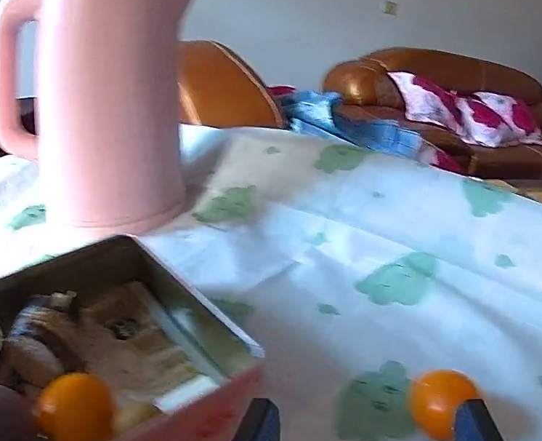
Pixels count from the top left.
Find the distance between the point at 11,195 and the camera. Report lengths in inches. 17.0 inches
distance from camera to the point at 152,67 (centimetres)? 33.4 centimetres
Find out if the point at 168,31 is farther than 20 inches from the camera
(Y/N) N
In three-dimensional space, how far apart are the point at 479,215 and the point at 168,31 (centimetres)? 29.2 centimetres
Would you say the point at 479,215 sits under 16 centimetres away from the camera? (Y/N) N
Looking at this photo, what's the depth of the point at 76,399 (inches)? 6.8 inches
